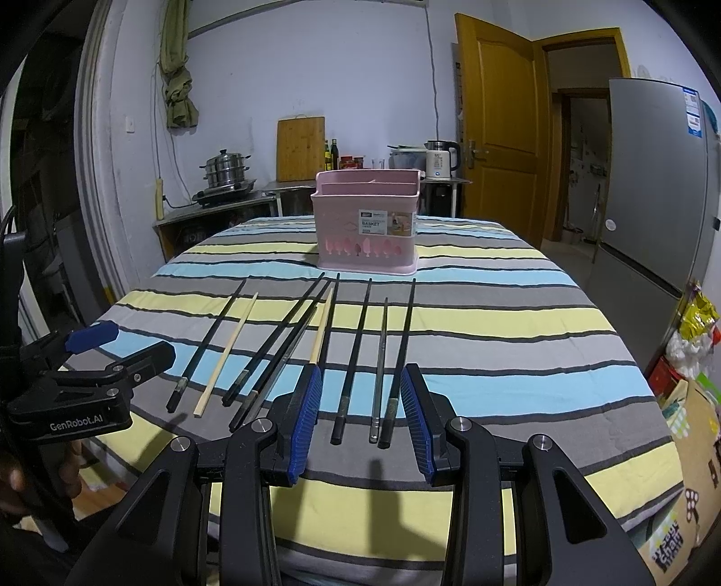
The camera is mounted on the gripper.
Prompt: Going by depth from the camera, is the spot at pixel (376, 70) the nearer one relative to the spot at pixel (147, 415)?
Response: No.

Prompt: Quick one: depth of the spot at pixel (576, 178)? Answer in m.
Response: Approximately 2.5 metres.

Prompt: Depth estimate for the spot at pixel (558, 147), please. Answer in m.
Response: Approximately 2.2 metres.

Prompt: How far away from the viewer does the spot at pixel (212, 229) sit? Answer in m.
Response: Approximately 1.4 metres.

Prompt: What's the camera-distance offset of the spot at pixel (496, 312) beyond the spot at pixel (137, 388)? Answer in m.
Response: Approximately 0.1 metres.

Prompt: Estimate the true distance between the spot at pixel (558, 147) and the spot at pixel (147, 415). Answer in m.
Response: Approximately 3.7 metres.

